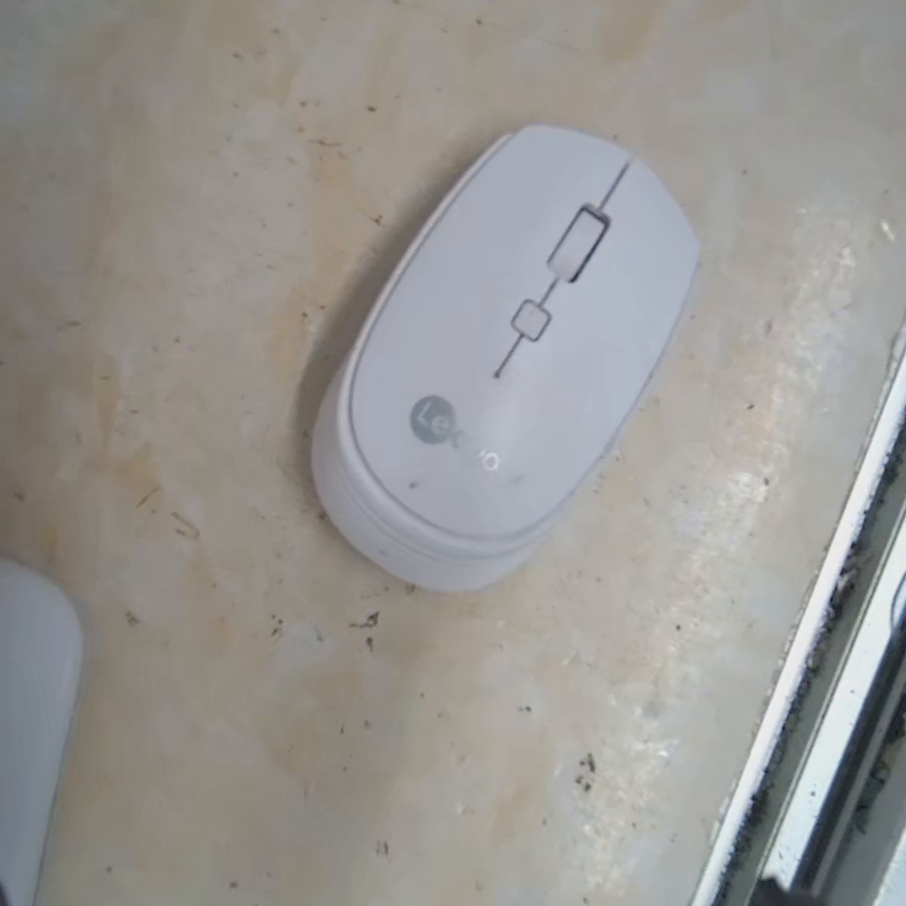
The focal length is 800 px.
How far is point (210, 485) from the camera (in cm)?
19.3
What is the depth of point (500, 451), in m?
0.165
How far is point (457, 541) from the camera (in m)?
0.167
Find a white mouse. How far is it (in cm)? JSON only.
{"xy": [519, 327], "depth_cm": 16.5}
